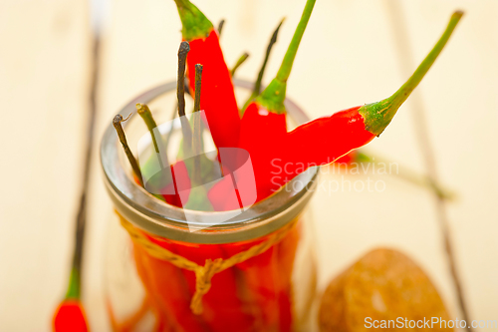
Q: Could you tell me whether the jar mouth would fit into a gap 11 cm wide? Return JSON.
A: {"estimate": true}
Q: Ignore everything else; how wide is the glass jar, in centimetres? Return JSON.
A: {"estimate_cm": 6.5}
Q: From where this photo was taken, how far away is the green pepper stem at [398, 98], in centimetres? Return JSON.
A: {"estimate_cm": 17.2}
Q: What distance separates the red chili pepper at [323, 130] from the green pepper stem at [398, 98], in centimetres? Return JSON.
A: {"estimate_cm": 2.1}
